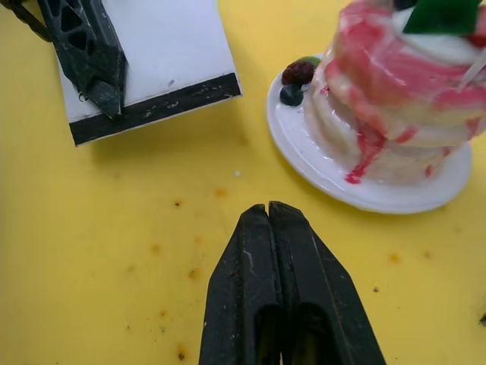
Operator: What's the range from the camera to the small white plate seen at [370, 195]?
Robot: Depth: 156 mm.
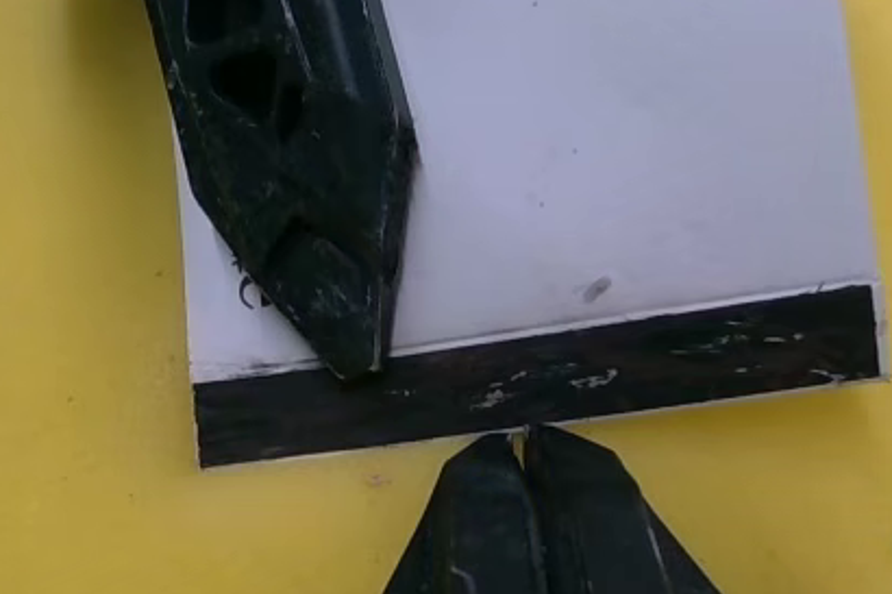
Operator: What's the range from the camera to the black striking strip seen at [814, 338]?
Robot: Depth: 100 mm.
